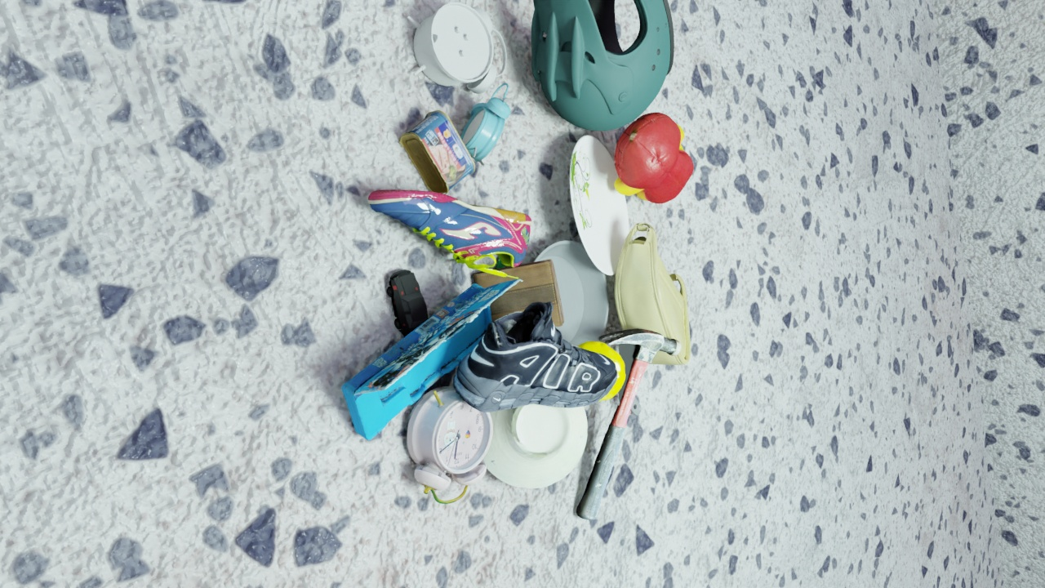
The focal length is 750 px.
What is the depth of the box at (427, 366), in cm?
96.2
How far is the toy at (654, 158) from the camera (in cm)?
124.0
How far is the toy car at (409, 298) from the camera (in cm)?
99.5
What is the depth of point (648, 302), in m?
1.242
